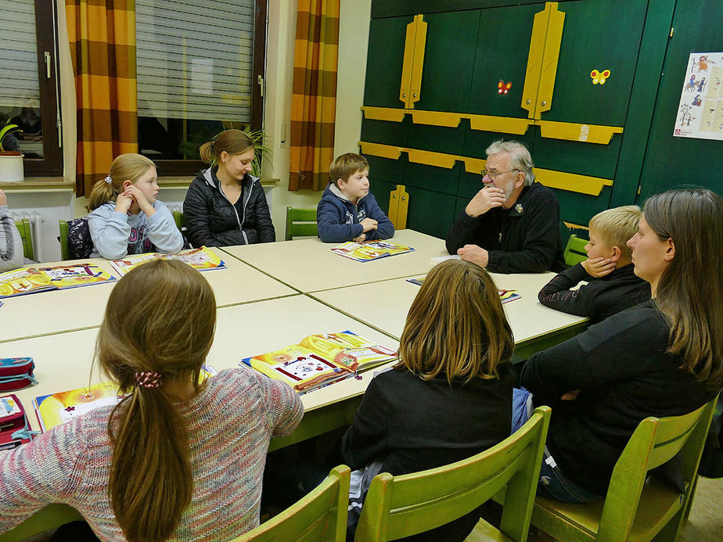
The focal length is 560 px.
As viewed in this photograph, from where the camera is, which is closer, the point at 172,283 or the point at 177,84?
the point at 172,283

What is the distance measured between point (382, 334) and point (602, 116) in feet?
7.54

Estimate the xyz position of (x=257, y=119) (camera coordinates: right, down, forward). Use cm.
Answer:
(-83, -121, 445)

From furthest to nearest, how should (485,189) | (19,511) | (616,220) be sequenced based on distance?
1. (485,189)
2. (616,220)
3. (19,511)

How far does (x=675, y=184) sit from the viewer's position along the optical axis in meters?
3.01

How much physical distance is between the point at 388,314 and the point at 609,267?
834 mm

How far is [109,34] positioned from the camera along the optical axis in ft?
11.4

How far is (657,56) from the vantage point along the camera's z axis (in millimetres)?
3000

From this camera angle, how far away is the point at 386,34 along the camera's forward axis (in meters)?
4.50

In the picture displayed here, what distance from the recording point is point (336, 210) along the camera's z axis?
2.97 meters

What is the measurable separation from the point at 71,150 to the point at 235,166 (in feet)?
4.62

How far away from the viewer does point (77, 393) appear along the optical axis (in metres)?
1.23

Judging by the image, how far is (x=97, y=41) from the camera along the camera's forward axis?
3396 mm

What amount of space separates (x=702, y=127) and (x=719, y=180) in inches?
11.2

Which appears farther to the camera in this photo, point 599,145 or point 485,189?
point 599,145

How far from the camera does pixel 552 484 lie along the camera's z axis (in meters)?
1.39

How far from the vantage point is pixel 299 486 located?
4.48 ft

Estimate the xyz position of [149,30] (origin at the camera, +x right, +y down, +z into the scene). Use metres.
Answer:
(-1.46, -1.66, 3.85)

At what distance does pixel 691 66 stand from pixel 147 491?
3.19 m

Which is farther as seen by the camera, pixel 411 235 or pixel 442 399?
pixel 411 235

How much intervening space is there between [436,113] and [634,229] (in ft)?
7.99

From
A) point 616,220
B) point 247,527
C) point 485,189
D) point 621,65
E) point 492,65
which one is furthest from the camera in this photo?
point 492,65

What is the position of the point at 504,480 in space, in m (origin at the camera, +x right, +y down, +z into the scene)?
(0.28, 0.42, 1.11)
